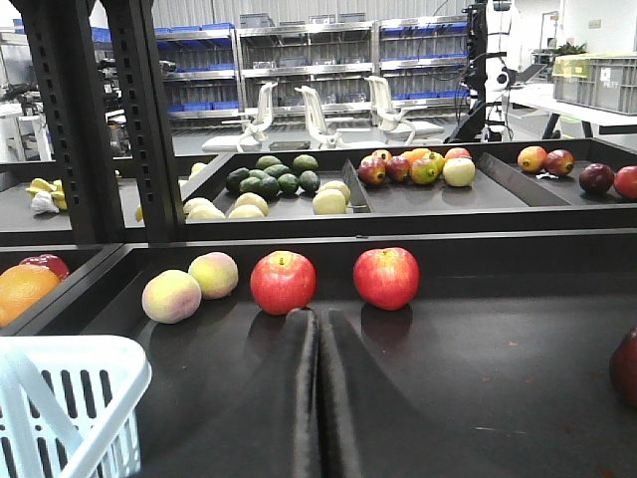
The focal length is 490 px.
The basket near (x=72, y=390): how far above or below the gripper axis, as the wrist camera sees it?
A. 20.7 cm down B. 20.7 cm up
-> A. 20.7 cm down
How much more forward travel do the fingers need to be level with the basket near (x=72, y=390)?
A. 115.6 cm B. 68.1 cm C. 40.1 cm D. 23.6 cm
-> D. 23.6 cm
How far left/right must the TCP travel to sit in line with the basket near (x=72, y=390)?
A. 19.9 cm to the right B. 19.9 cm to the left
-> B. 19.9 cm to the left
